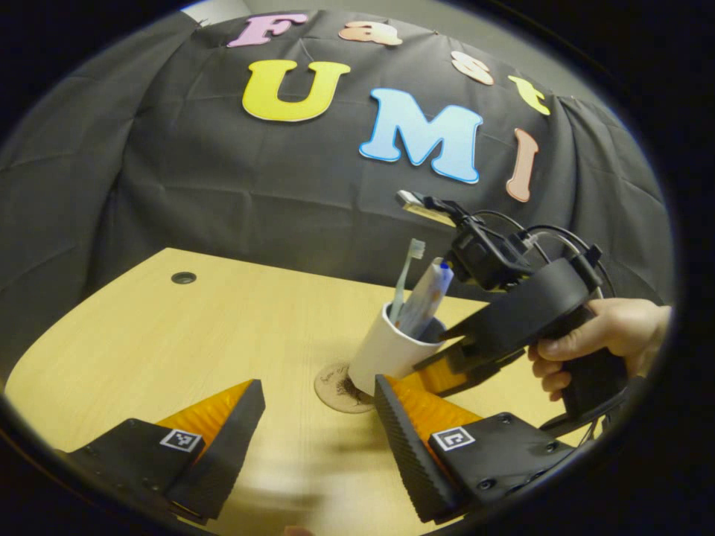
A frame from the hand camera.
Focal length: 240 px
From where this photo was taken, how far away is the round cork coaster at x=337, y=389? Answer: 0.253 meters
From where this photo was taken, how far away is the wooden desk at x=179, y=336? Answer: 0.244 meters
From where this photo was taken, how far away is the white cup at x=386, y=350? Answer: 0.207 meters
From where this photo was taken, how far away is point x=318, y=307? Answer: 0.441 meters
